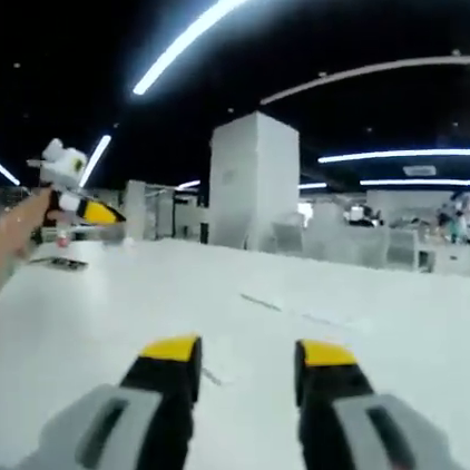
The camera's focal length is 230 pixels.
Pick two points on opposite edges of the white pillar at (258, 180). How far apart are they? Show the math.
True size ≈ 127.9 cm
Edge pixels: (209, 180), (299, 180)
Apparent size = 299 - 209 = 90 px
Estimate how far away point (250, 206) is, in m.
2.813
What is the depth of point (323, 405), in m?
0.056
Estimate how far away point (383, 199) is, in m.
4.599
